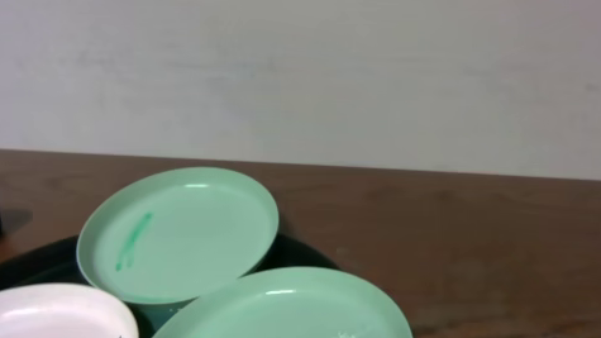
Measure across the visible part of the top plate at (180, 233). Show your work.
Actual size ~ 18.3 cm
Edge pixels: (81, 271), (272, 199)
Apparent size = sqrt((272 - 81)**2 + (271 - 199)**2) = 204 px
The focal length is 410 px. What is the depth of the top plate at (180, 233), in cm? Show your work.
Distance from the camera = focal length * actual size / apparent size = 410 * 18.3 / 204 = 36.8 cm
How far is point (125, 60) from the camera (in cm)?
57.0
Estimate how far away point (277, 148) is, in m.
0.617
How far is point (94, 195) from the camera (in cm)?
54.0
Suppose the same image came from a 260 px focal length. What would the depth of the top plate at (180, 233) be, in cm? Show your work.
Distance from the camera = focal length * actual size / apparent size = 260 * 18.3 / 204 = 23.3 cm
